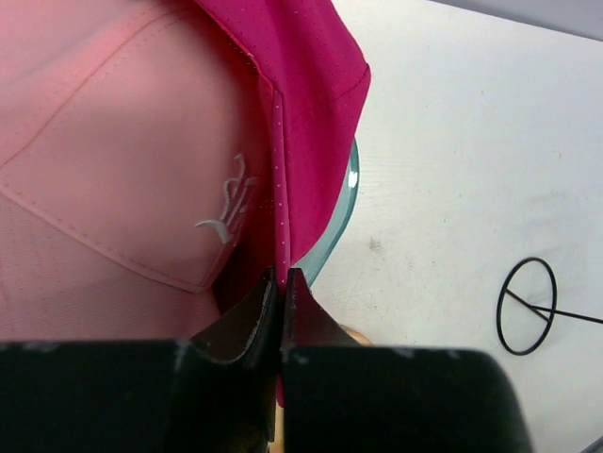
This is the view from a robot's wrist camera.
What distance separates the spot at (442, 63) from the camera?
Approximately 41.7 cm.

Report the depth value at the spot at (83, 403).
Roughly 3.0 cm.

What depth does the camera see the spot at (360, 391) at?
Close to 3.0 cm.

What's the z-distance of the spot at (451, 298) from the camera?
Approximately 46.0 cm.

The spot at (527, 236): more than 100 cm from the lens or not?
no

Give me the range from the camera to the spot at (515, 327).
The camera is 53.2 cm from the spot at (515, 327).

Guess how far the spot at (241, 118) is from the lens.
I'd estimate 17.5 cm.

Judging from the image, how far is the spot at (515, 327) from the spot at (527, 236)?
It comes to 13.3 cm.

